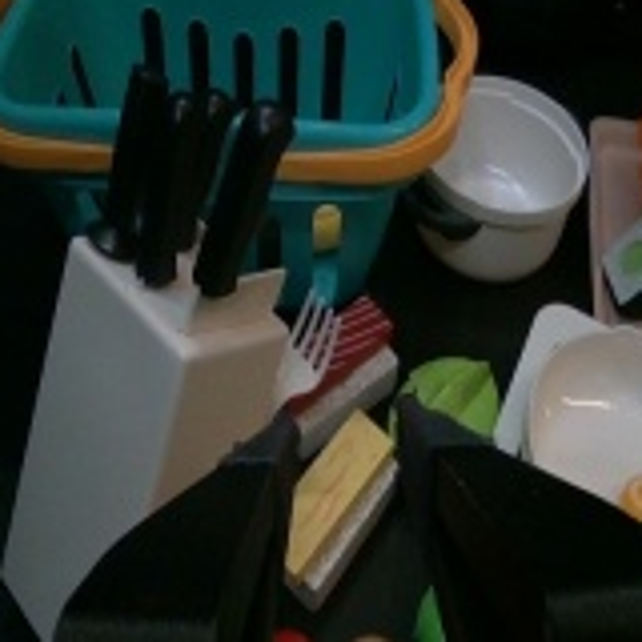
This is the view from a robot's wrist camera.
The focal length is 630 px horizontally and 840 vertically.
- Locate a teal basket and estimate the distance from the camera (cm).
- <202, 18>, 47.2 cm
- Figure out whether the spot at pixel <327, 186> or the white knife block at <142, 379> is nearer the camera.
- the white knife block at <142, 379>
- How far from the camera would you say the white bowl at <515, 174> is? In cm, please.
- 52.6 cm
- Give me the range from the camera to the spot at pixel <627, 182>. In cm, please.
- 55.2 cm
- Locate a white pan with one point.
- <623, 419>
